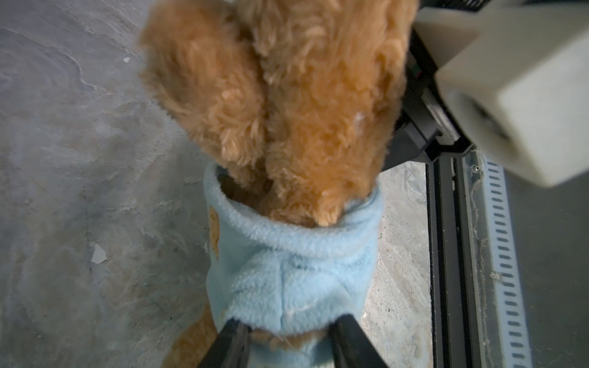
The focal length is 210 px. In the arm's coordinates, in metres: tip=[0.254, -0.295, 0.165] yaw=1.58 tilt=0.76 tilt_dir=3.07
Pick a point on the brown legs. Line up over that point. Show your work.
Brown legs: at (302, 111)
Going straight down, the gripper lands at: (288, 308)
Gap right in the picture ≈ 0.003 m
Gap up in the picture ≈ 0.064 m
Picture right, in the arm's axes = (cos(yaw), sin(yaw)) = (cos(1.58), sin(1.58)) = (-0.009, 1.000)
Picture up, in the arm's axes = (-sin(yaw), cos(yaw)) = (-1.000, -0.009)
Move = gap right × picture right + gap up × picture up = 0.003 × (-0.009, 1.000) + 0.064 × (-1.000, -0.009) = (-0.064, 0.002) m
New position = tip + move = (0.254, -0.295) + (-0.064, 0.002) = (0.190, -0.293) m
Length of the move = √((-0.064)² + 0.002²) = 0.064 m
Lined up before moving (within 0.02 m)? 0.064 ≥ 0.02, so no
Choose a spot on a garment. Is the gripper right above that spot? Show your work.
Garment: at (287, 270)
Going straight down, the gripper lands at: (288, 308)
Gap right in the picture ≈ -0.002 m
Gap up in the picture ≈ 0.017 m
Picture right, in the arm's axes = (cos(yaw), sin(yaw)) = (cos(1.58), sin(1.58)) = (-0.009, 1.000)
Picture up, in the arm's axes = (-sin(yaw), cos(yaw)) = (-1.000, -0.009)
Move = gap right × picture right + gap up × picture up = -0.002 × (-0.009, 1.000) + 0.017 × (-1.000, -0.009) = (-0.017, -0.002) m
New position = tip + move = (0.254, -0.295) + (-0.017, -0.002) = (0.237, -0.297) m
Length of the move = √((-0.017)² + (-0.002)²) = 0.017 m
Lined up (within 0.02 m)? 0.017 < 0.02, so yes
